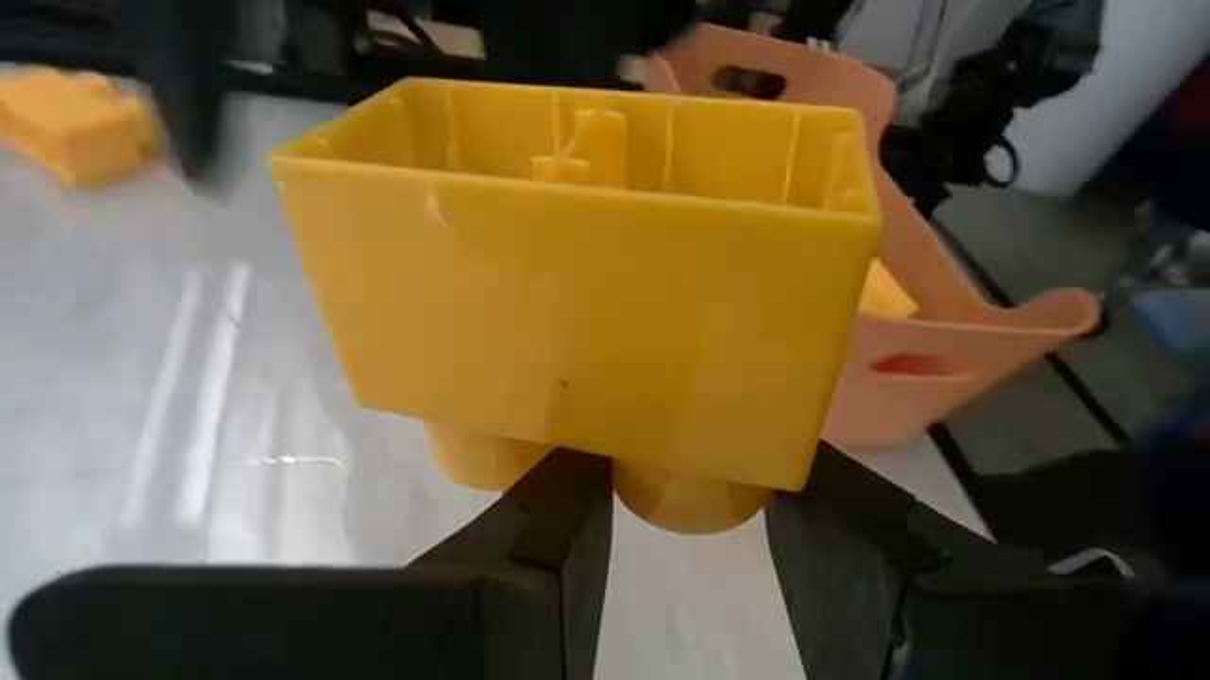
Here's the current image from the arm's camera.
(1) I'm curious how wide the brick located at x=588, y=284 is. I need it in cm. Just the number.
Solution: 6.2
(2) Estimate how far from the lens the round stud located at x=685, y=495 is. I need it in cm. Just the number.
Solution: 8.5
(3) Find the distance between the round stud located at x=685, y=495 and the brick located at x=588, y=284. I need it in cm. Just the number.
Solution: 3.6
